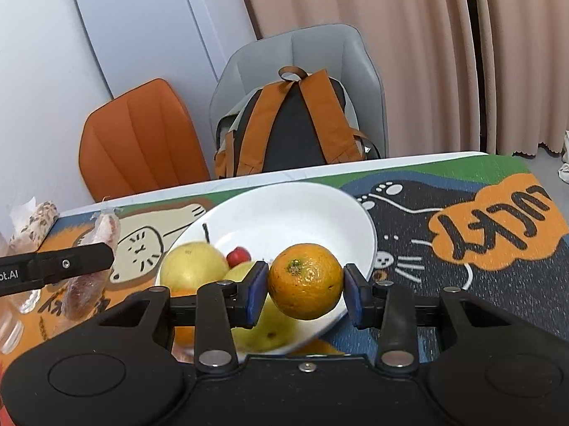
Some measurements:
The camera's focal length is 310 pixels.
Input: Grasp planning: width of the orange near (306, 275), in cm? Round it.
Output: 3
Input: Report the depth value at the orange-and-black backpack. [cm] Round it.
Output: 65
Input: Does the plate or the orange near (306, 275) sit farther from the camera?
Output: plate
